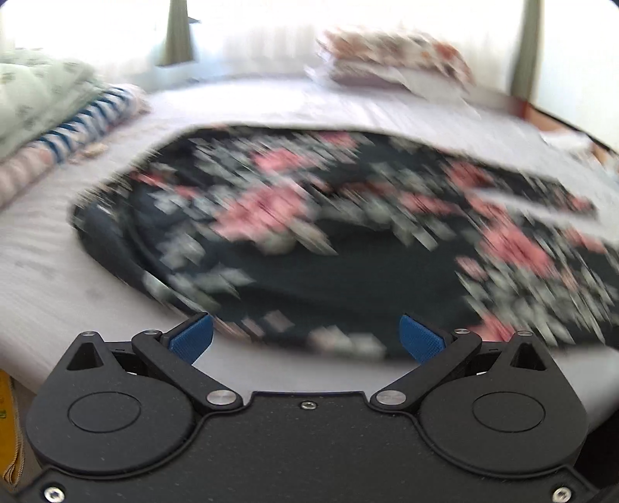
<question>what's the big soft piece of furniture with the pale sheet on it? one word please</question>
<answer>bed</answer>
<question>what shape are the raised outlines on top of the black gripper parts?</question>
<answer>round, like circles</answer>
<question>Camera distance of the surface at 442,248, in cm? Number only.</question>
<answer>27.7</answer>
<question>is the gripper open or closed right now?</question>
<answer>it's open</answer>
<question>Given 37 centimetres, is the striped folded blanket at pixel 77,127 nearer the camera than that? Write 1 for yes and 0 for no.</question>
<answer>0</answer>
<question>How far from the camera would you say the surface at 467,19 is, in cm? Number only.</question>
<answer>116.8</answer>
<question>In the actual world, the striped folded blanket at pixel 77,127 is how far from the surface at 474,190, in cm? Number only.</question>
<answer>90.6</answer>
